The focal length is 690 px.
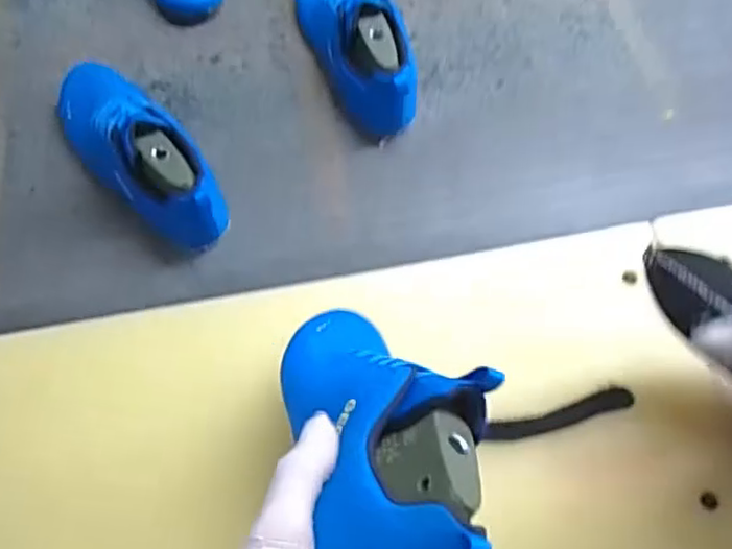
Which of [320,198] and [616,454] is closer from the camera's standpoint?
[616,454]

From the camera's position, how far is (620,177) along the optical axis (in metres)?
0.67

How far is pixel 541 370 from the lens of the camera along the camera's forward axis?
0.56 m

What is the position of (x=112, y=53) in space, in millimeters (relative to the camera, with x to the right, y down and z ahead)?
(-294, -256, 799)

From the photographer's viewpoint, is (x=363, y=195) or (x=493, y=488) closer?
(x=493, y=488)

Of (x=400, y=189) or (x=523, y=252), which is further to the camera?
(x=400, y=189)

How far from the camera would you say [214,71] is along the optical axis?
2.554 ft

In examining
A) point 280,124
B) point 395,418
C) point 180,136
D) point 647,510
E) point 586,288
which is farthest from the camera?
point 280,124

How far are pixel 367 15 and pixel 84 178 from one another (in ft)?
1.09

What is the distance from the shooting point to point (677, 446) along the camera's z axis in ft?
1.66

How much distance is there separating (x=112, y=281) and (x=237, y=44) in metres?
0.33

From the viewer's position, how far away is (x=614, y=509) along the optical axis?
1.626 feet

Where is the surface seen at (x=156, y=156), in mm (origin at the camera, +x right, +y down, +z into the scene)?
(-187, -106, 615)

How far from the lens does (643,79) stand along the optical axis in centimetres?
73.7

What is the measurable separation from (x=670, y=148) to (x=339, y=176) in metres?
0.33

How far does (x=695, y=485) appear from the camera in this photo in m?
0.49

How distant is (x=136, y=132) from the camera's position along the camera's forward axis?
2.033 ft

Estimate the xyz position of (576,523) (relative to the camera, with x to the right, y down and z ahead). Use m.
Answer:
(0.150, 0.177, 0.494)

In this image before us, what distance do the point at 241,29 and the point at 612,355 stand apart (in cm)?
55.6

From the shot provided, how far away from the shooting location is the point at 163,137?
63.0 centimetres

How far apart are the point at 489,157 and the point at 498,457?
1.050 ft

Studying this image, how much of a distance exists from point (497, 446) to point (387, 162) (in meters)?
0.32

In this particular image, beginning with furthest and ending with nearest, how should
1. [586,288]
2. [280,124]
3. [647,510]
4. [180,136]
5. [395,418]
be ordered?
[280,124] > [180,136] > [586,288] > [647,510] > [395,418]
